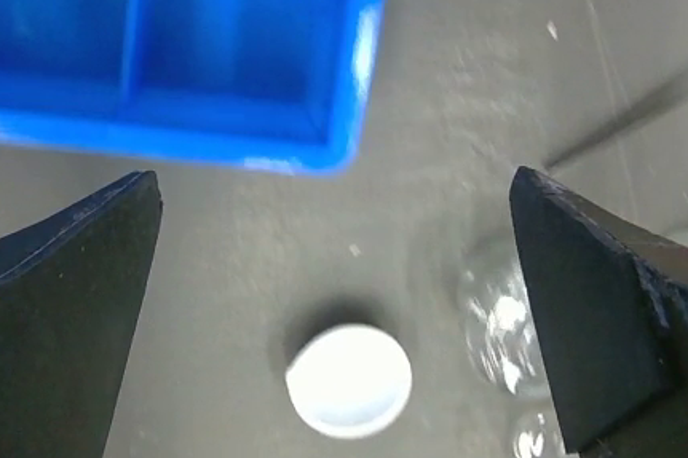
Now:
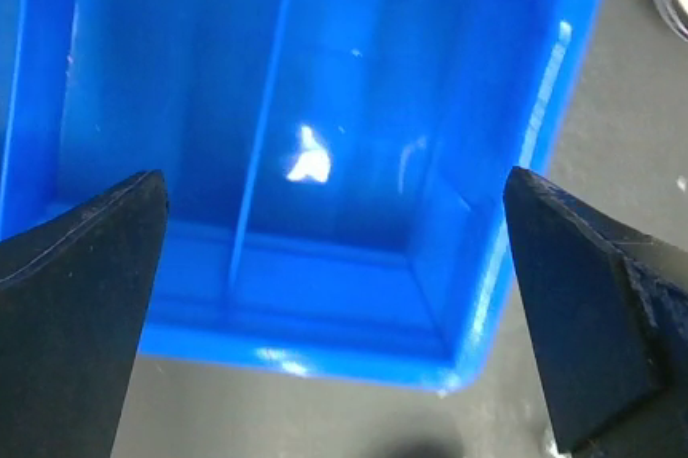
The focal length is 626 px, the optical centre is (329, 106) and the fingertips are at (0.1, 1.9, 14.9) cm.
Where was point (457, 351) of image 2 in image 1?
[331, 136]
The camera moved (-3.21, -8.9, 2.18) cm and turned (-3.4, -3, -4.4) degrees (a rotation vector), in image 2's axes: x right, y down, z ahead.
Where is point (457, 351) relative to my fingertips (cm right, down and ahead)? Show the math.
In image 1: (331, 136)
Lens distortion: small
Corrected for the turn = (331, 136) rotated by (3.4, 3, 4.4) degrees = (363, 100)
Shift in y = 100 - 351 = -251 px
Pixels from centre = 100 - 106 = -6 px
Depth = (focal length · move down - pixels from centre · move ahead) / shift = (626 · (-8.9) - (-6) · 2.18) / (-251) = (-5571.4 - (-13.08)) / (-251) = -5558.32 / (-251) = 22.1 cm
Right of the camera = (x - centre x) · depth / focal length = (457 - 329) · 22.1 / 626 = 4.5 cm
Down from the camera = (y - centre y) · depth / focal length = (351 - 106) · 22.1 / 626 = 8.6 cm
Offset = (right, down, depth) - fingertips = (4.5, 8.6, 22.1) - (0.1, 1.9, 14.9) = (4.4, 6.7, 7.2) cm
Is that point where the fingertips would close? no
